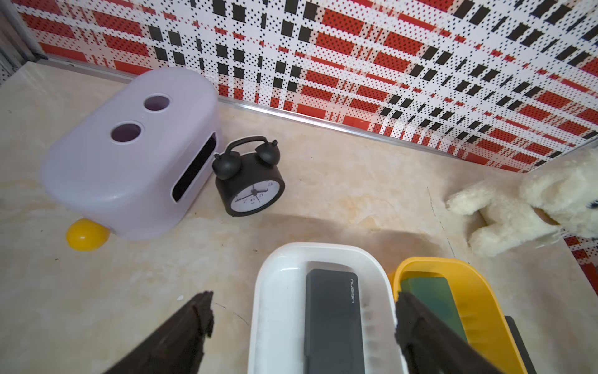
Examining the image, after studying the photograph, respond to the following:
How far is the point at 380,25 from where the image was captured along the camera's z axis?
0.35 m

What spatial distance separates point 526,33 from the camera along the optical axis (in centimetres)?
34.6

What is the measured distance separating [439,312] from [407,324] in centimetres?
28.5

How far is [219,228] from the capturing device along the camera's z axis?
0.30 meters

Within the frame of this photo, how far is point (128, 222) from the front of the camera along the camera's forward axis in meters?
0.22

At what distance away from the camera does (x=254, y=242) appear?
0.30m

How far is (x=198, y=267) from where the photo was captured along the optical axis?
10.62 inches

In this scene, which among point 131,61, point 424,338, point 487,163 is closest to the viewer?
point 424,338

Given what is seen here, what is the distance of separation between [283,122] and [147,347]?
404 mm

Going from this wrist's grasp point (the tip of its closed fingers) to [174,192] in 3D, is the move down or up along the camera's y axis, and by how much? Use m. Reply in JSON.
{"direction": "up", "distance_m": 0.042}

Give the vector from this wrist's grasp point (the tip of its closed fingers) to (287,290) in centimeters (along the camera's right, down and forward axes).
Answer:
(-2.0, 8.3, 18.6)

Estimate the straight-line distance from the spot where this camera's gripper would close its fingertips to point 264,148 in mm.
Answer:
201

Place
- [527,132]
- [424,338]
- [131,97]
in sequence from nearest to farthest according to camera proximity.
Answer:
[424,338] → [131,97] → [527,132]

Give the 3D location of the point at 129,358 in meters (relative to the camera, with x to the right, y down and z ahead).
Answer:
(-0.050, 0.047, 0.061)

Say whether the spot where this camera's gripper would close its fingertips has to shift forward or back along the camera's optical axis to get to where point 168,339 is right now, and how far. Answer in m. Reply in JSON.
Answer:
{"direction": "back", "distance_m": 0.027}

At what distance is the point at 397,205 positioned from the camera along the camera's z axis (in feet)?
1.35

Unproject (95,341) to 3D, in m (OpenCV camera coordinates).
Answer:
(-0.212, 0.150, 0.214)

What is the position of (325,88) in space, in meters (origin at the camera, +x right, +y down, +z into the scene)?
(0.051, -0.193, 0.448)

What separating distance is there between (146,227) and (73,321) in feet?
0.36

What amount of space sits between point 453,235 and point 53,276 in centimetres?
59.6

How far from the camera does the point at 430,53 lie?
382 mm

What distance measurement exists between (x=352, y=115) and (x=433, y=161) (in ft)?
0.72

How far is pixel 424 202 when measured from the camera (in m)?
0.43

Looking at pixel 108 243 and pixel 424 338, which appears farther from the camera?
pixel 108 243

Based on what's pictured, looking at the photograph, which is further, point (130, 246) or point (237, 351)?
point (130, 246)

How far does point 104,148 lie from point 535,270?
725mm

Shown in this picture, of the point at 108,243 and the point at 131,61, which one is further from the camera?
the point at 131,61
